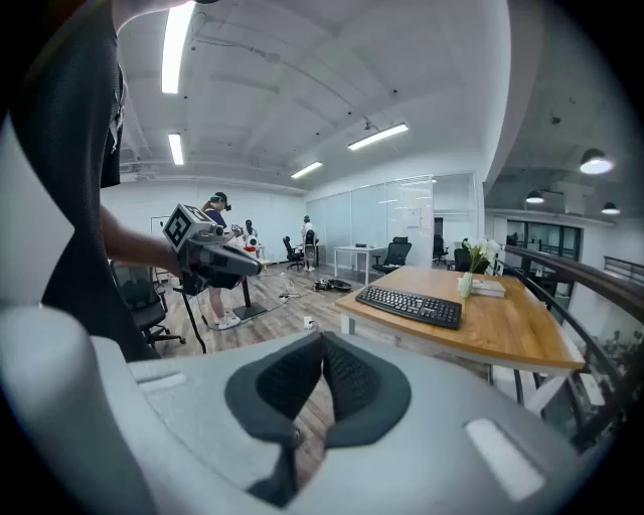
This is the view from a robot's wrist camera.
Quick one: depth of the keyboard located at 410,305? About 0.56 meters
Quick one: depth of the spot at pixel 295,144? About 3.85 meters
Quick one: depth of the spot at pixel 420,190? About 2.99 meters
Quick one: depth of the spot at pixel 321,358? About 0.10 meters
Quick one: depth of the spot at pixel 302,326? About 1.73 meters
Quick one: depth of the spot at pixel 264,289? About 3.00 meters
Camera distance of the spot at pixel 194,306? About 2.07 meters
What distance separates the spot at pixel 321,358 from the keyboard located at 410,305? About 0.59 meters
